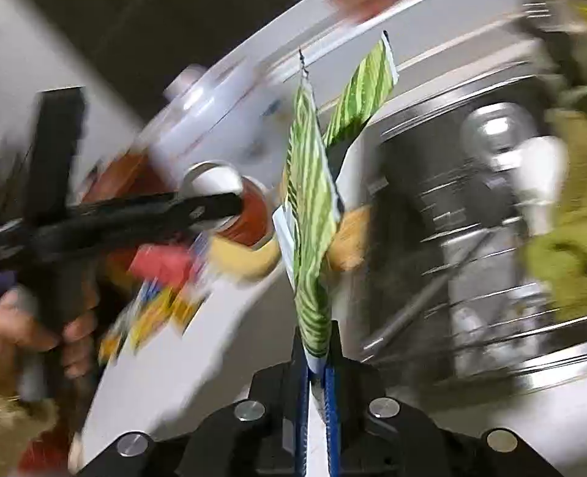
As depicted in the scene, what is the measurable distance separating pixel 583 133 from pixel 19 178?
1215 mm

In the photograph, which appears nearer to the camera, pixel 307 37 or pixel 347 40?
pixel 347 40

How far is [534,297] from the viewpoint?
0.911 feet

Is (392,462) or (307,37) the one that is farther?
(307,37)

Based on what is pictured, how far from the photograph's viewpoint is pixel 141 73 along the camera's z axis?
0.94 m

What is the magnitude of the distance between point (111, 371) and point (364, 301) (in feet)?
1.55

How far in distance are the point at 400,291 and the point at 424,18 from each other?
0.41 metres

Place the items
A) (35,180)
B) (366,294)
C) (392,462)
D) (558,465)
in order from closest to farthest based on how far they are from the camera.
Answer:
(392,462) → (558,465) → (35,180) → (366,294)

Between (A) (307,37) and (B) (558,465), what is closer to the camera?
(B) (558,465)

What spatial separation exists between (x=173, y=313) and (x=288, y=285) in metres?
0.22

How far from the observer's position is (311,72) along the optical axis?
58.0cm

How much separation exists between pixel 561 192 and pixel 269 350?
0.34 metres

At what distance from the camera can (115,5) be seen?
79.1 cm

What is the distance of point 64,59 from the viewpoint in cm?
81.7

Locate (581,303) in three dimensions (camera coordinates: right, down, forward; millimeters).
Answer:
(227, 51, 232)

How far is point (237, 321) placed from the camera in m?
0.44

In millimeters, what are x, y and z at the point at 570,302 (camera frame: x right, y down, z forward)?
(219, 50, 237)

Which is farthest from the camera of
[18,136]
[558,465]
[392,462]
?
[18,136]

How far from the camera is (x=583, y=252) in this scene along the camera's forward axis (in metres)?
0.23

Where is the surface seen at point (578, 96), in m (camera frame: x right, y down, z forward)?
(0.361, -0.186, 0.354)

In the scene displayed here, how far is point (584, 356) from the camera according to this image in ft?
0.58

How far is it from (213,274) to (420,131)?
1.188ft

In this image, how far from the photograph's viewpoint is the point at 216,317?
475 mm
